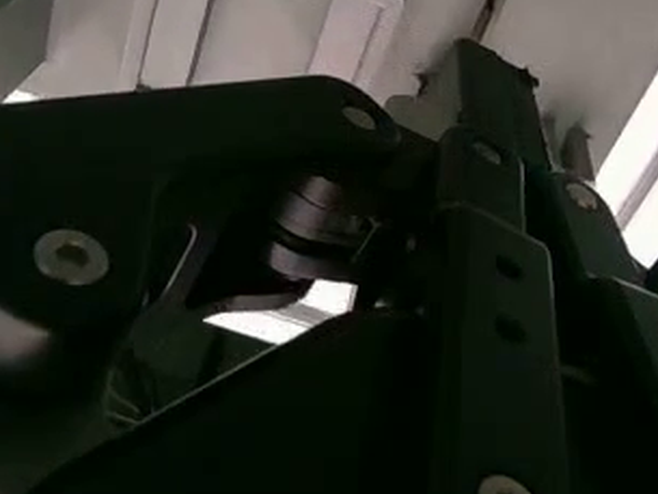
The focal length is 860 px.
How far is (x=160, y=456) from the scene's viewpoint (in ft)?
0.228

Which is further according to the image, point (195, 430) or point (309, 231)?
point (309, 231)

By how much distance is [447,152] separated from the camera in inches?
4.79

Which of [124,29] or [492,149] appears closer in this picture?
[492,149]

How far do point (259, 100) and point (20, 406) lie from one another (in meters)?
0.049

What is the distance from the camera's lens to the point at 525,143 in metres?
0.140

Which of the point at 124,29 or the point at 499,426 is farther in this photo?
the point at 124,29

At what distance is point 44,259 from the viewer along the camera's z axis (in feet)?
0.250

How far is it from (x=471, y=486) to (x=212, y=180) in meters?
0.047

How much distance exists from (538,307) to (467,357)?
0.053ft

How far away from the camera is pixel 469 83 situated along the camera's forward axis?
149mm

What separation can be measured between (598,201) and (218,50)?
0.137 meters

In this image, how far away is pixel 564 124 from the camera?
23.7cm

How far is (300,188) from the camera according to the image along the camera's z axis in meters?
0.111

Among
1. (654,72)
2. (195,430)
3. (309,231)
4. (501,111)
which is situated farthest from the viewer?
(654,72)

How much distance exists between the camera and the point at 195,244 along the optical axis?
0.342 feet

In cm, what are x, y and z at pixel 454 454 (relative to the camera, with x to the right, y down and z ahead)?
(1.0, 1.6, 6.9)

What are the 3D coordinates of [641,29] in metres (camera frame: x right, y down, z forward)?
(0.083, -0.058, 0.216)

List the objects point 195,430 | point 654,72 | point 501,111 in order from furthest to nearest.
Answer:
1. point 654,72
2. point 501,111
3. point 195,430

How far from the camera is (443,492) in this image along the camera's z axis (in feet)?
0.215

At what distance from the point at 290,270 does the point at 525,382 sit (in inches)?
1.65

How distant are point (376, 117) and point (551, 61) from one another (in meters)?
0.124

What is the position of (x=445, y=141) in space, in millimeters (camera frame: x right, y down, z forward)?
(17, -16, 126)
